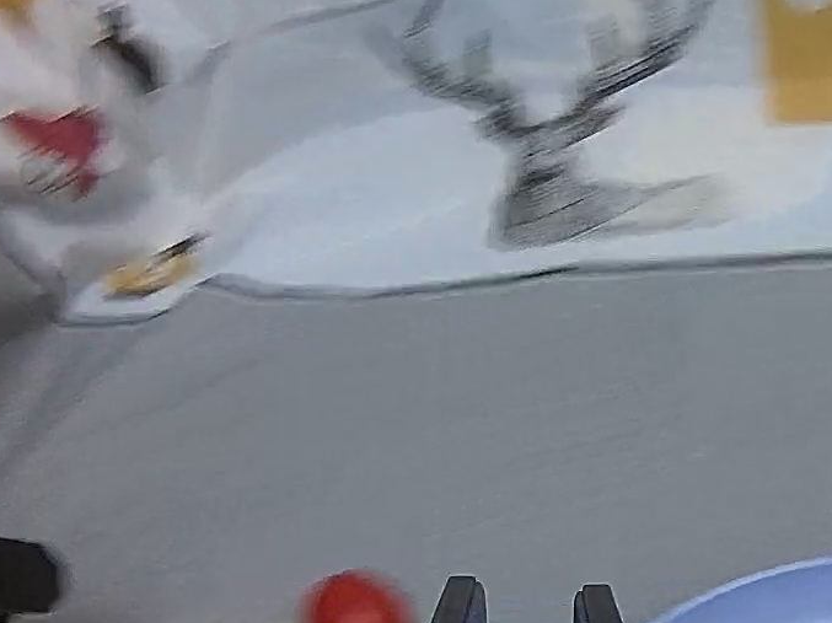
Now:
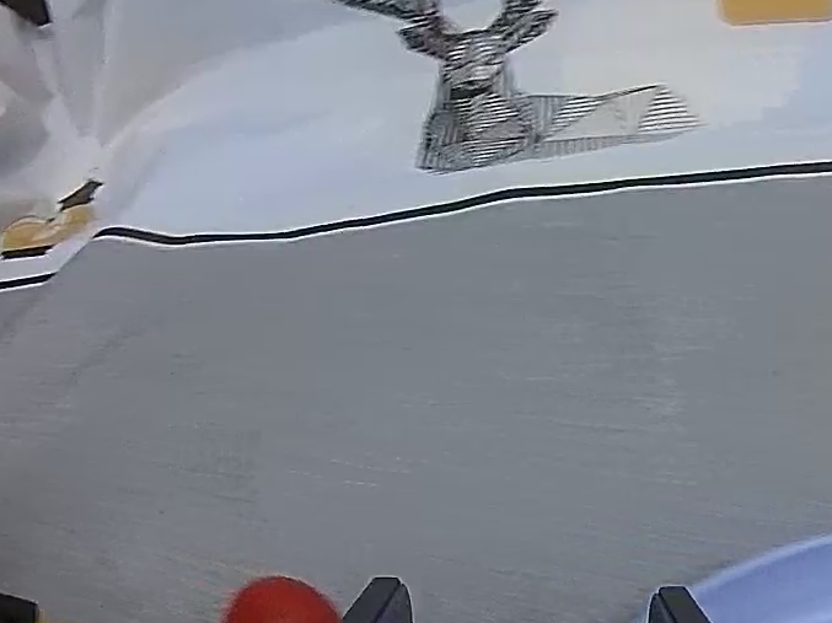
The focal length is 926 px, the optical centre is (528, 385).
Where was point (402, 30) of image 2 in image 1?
[475, 119]
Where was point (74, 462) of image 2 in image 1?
[172, 478]
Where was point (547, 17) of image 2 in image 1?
[611, 113]
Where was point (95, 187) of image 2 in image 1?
[194, 241]
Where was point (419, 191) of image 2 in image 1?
[490, 263]
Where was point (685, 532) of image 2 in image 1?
[702, 559]
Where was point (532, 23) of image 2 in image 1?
[598, 118]
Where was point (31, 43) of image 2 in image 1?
[140, 105]
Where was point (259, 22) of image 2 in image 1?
[352, 103]
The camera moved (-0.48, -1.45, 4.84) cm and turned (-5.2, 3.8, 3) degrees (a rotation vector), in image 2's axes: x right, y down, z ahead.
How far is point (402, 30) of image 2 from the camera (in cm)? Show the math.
Match in image 1: (475, 119)
Lens distortion: too large to triangulate
Depth by eye: about 46.7 cm
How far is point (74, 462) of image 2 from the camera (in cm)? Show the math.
Match in image 1: (172, 478)
Lens distortion: too large to triangulate
Depth by eye: about 31.4 cm
